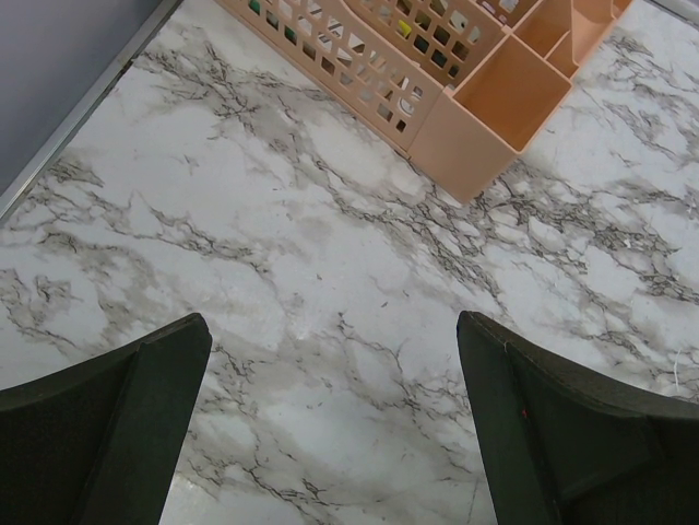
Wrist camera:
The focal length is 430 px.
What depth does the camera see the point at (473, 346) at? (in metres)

0.133

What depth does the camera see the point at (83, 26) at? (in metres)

0.330

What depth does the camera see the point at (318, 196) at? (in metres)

0.350

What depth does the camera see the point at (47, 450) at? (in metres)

0.070

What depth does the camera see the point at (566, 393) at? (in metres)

0.079

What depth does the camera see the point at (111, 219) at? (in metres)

0.316

